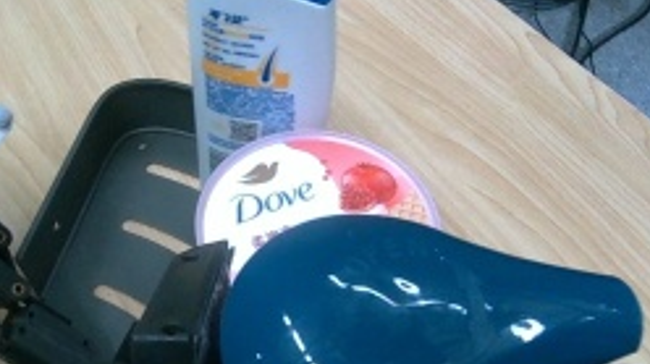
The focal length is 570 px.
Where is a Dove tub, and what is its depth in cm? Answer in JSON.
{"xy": [313, 192], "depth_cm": 22.7}
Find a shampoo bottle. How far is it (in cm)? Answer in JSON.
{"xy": [260, 40], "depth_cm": 20.2}
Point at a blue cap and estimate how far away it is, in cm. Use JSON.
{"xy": [418, 344], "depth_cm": 7.2}
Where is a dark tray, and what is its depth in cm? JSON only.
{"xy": [116, 187], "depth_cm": 30.9}
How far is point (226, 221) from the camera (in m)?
0.219
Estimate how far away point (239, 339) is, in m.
0.079
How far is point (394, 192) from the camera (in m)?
0.229
